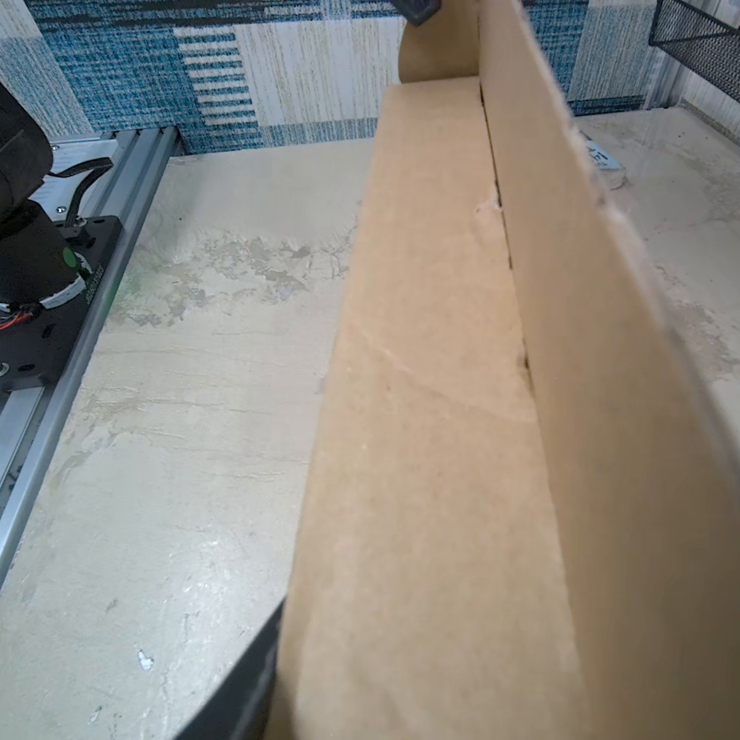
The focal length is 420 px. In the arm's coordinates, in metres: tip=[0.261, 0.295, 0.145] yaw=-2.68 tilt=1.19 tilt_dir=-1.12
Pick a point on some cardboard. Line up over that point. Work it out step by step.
Cardboard: at (537, 628)
Spot straight below the gripper: (421, 602)
Gap right in the picture ≈ 0.017 m
Gap up in the picture ≈ -0.012 m
Picture right, in the arm's axes = (cos(yaw), sin(yaw)) = (cos(-2.68), sin(-2.68)) = (-0.895, -0.445)
Picture up, in the arm's axes = (-sin(yaw), cos(yaw)) = (0.445, -0.895)
Move = gap right * picture right + gap up * picture up = 0.017 * (-0.895, -0.445) + (-0.012) * (0.445, -0.895) = (-0.021, 0.003) m
Goal = tip + move = (0.261, 0.295) + (-0.021, 0.003) = (0.240, 0.298) m
Length of the move = sqrt((-0.021)^2 + 0.003^2) = 0.021 m
Lined up to begin with (within 0.02 m)? 0.021 >= 0.02, so no
